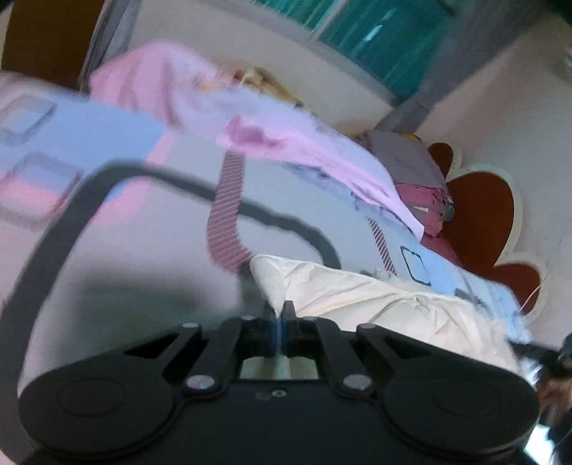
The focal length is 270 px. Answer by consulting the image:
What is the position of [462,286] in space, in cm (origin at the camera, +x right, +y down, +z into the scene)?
(42.8, 9.6, 51.4)

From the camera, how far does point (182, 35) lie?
43.69 inches

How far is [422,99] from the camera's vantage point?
1.474 m

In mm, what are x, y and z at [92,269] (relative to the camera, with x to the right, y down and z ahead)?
(-124, 16, 146)

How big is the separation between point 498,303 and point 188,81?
3.799 feet

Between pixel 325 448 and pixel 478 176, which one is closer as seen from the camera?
pixel 325 448

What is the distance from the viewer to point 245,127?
41.0 centimetres

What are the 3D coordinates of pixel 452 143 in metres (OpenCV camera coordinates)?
(1.301, -0.762, 1.599)

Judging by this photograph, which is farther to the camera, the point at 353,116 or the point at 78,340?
the point at 353,116

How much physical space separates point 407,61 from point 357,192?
1606 mm

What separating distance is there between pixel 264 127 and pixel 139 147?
0.267 meters

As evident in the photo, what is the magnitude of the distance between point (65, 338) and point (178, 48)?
91.2cm

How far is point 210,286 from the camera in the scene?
0.192 metres

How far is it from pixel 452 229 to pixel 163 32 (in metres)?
2.131

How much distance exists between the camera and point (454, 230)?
1428 mm

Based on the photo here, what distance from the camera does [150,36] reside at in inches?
41.91

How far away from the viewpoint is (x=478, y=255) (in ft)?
4.116

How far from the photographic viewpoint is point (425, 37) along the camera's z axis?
1.217 m

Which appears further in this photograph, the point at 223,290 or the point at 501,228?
the point at 501,228

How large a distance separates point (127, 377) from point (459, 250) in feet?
5.707

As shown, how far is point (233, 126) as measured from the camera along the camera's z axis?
1.319 feet

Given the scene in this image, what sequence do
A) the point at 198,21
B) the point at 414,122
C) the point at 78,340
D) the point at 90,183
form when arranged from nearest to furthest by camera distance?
1. the point at 78,340
2. the point at 90,183
3. the point at 198,21
4. the point at 414,122

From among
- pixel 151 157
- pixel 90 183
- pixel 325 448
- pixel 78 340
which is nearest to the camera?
pixel 325 448
